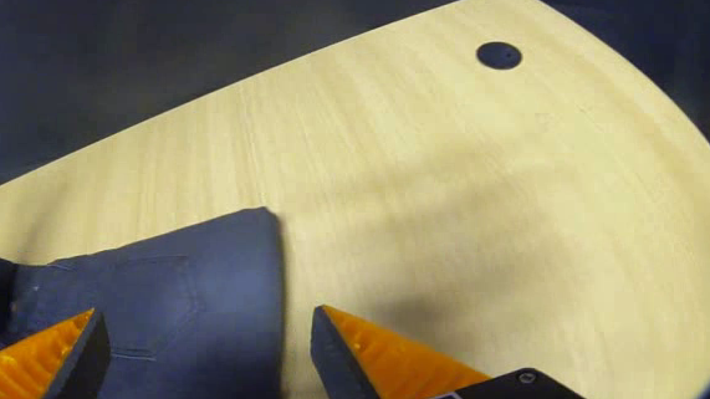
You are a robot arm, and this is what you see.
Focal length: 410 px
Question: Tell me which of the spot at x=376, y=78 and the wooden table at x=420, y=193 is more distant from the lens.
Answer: the spot at x=376, y=78

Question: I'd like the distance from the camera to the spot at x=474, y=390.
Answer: 3.7 in

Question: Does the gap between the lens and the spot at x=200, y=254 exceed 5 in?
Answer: yep

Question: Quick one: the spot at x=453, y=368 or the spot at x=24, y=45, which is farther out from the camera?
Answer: the spot at x=24, y=45

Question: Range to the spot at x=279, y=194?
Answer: 14.7 in

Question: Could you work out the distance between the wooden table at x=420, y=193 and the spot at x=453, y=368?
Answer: 9.1 in

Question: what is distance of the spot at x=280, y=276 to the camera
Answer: 11.4 in

